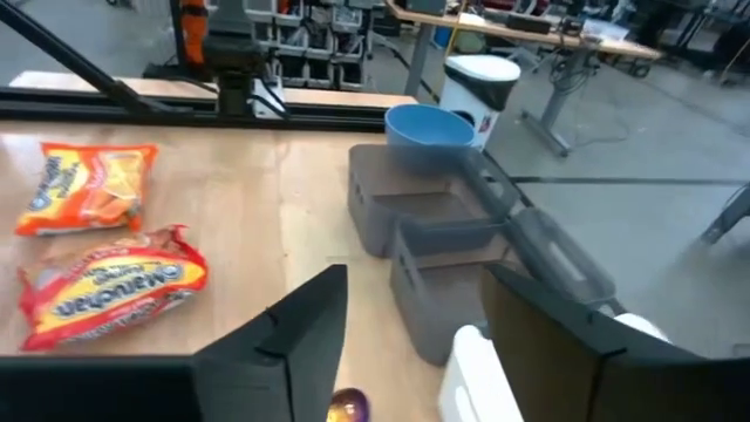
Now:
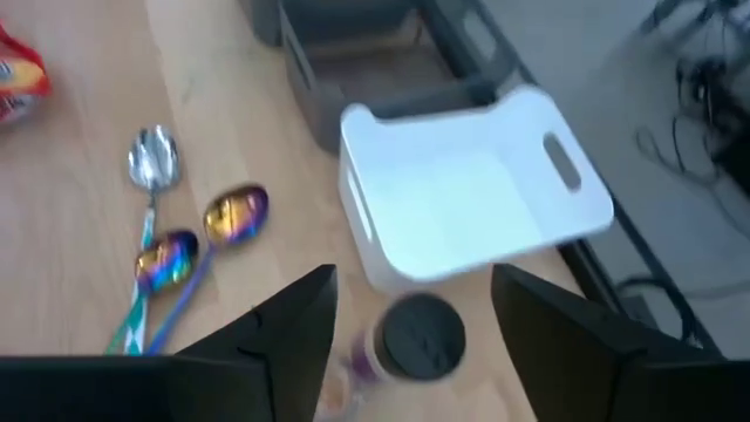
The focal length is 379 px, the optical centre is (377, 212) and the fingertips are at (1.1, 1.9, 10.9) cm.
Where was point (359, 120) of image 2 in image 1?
[468, 336]
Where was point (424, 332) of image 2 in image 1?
out of view
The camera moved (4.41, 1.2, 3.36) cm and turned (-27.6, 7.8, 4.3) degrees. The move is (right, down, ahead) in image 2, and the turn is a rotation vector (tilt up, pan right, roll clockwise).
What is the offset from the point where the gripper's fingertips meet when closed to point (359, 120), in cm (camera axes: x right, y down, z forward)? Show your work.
Same point in image 1: (468, 336)
Lens distortion: small
Corrected for the turn = (468, 336) rotated by (27.6, -7.8, -4.3) degrees = (414, 143)
Shift in x = 414 - 359 = 55 px
Pixels from centre = 414 - 377 = 37 px
Depth = (focal length * move right - pixels from centre * move ahead) / shift = (379 * 4.41 - 37 * 3.36) / 55 = (1671.39 - 124.32) / 55 = 1547.07 / 55 = 28.1 cm
Right of the camera = (x - centre x) * depth / focal length = (359 - 377) * 28.1 / 379 = -1.3 cm
Down from the camera = (y - centre y) * depth / focal length = (120 - 212) * 28.1 / 379 = -6.8 cm
From the fingertips = (right, down, depth) - fingertips = (-1.3, -6.8, 28.1) - (1.1, 1.9, 10.9) = (-2.4, -8.7, 17.2) cm
Between the fingers? no
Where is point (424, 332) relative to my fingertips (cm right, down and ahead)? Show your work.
Same point in image 1: out of view, so can't triangulate
Depth: about 18.7 cm
Right of the camera = (x - centre x) * depth / focal length = (424 - 377) * 18.7 / 379 = 2.3 cm
Down from the camera = (y - centre y) * depth / focal length = (332 - 212) * 18.7 / 379 = 5.9 cm
From the fingertips = (right, down, depth) - fingertips = (2.3, 5.9, 18.7) - (1.1, 1.9, 10.9) = (1.2, 4.0, 7.8) cm
Between the fingers? no
